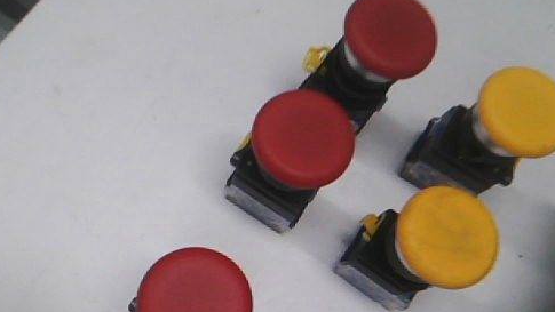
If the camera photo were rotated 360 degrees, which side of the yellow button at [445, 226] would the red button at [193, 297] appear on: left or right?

left

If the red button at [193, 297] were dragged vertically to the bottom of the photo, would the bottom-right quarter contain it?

no

